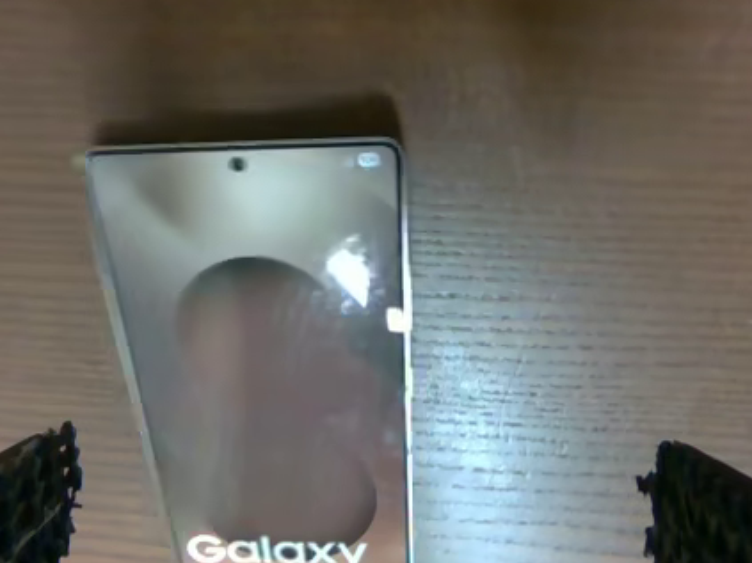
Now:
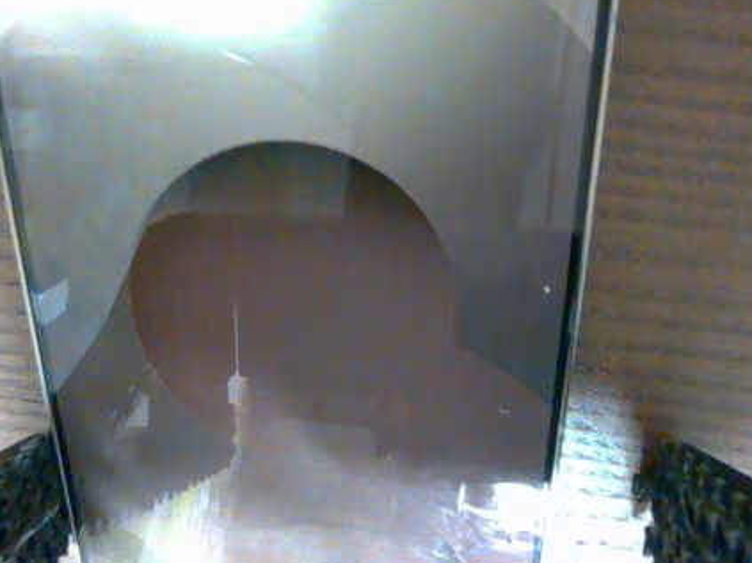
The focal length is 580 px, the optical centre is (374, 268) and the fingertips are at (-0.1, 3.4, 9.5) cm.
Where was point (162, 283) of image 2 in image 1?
[196, 323]
